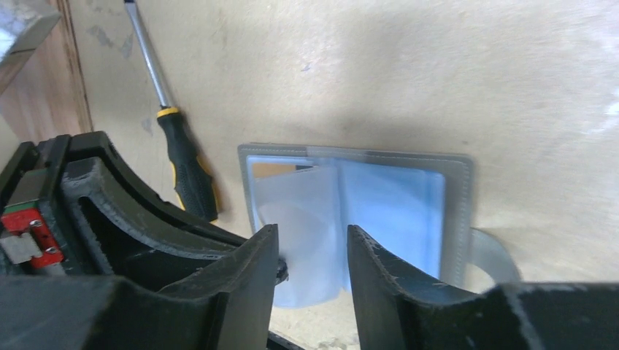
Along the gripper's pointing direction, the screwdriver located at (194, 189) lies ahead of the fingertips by 8.7 centimeters.
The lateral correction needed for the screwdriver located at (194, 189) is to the left.
